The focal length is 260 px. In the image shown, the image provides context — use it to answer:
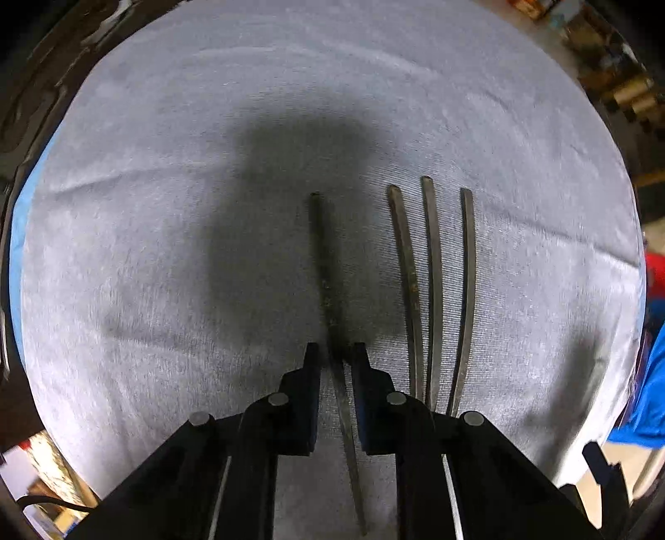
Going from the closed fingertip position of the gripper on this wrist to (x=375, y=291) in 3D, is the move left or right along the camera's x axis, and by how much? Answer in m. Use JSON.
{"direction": "right", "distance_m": 0.023}

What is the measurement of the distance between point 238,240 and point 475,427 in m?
0.136

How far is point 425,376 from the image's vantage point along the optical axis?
0.447ft

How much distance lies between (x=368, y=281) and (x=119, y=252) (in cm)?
15.9

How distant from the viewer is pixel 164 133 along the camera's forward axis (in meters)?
0.123

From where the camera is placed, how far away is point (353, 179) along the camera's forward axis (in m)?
0.131

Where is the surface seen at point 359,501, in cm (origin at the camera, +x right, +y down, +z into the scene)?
(2.0, 15.6, 13.6)

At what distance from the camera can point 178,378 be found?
0.127 m

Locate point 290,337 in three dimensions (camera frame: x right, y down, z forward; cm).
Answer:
(-2.1, 2.6, 13.1)

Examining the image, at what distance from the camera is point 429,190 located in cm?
13.4

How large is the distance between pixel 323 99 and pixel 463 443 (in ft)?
0.613

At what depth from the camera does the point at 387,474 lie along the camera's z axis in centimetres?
13.7

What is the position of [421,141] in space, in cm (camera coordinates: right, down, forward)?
(5.6, -9.1, 13.4)

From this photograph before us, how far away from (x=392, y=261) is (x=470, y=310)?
5.9 cm

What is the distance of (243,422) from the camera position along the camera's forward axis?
6.9 cm

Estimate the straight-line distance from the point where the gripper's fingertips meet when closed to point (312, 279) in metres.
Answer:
0.040

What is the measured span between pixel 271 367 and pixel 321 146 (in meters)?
0.127

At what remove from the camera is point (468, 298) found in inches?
5.39

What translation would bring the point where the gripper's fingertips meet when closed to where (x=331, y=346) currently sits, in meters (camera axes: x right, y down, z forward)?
(0.000, -0.003, 0.002)

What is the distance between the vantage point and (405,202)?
0.438 feet

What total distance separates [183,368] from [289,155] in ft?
0.451

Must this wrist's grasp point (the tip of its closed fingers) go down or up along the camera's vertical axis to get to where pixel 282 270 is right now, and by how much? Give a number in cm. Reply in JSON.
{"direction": "up", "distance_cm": 4.3}
